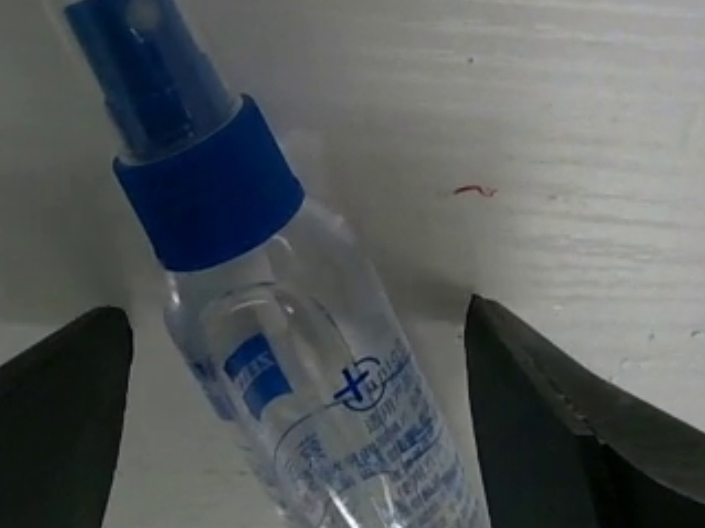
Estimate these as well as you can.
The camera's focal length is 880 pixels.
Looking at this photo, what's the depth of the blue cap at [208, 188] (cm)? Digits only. 11.5
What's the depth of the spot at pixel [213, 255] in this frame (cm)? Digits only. 11.8
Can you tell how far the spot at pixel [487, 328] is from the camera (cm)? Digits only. 13.1
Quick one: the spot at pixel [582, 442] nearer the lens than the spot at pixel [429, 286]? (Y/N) Y.
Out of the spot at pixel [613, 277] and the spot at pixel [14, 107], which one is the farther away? spot at pixel [613, 277]
